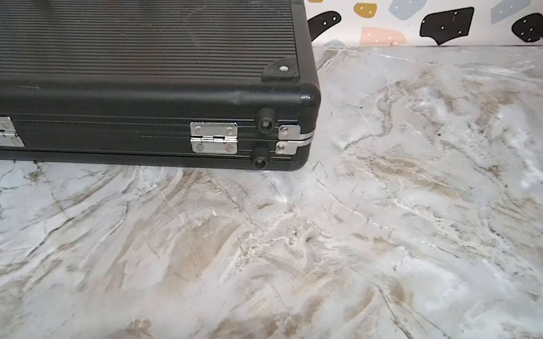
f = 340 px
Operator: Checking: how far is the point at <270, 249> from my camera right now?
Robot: Approximately 21.4 cm.
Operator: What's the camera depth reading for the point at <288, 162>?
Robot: Approximately 25.7 cm.
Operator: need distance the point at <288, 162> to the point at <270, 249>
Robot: Approximately 6.8 cm.
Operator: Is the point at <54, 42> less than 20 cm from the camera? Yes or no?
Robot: No.
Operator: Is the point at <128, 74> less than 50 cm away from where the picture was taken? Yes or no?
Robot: Yes.
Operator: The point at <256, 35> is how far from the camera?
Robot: Approximately 28.3 cm.
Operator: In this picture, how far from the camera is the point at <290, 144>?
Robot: Approximately 24.6 cm.
